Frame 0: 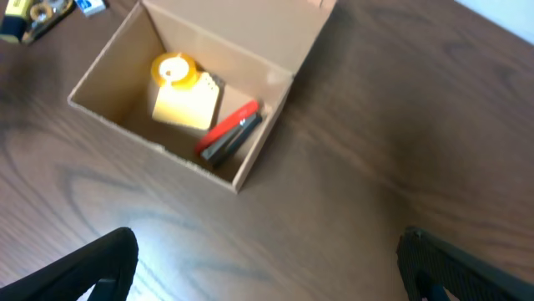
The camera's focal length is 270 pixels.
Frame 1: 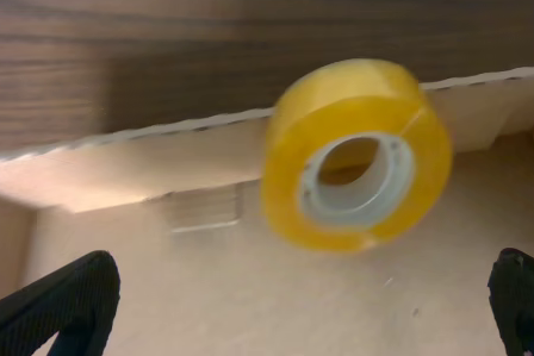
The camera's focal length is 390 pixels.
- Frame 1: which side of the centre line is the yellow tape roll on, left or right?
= right
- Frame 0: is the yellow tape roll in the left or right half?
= left
